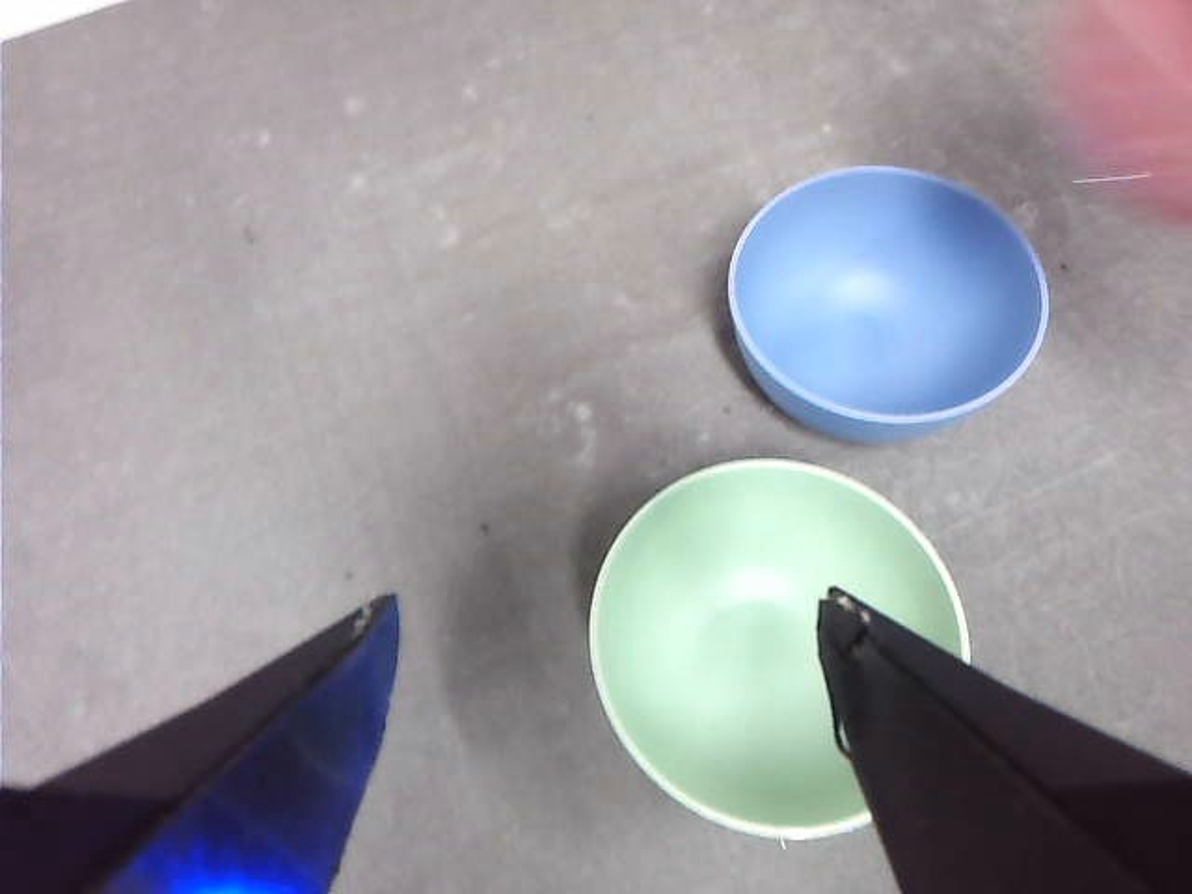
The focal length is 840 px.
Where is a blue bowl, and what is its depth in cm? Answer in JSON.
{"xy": [887, 297], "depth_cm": 48.2}
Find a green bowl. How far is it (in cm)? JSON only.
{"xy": [714, 578], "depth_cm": 41.2}
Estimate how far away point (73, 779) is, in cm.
7.8
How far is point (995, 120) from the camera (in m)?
0.561
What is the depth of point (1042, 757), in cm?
8.2
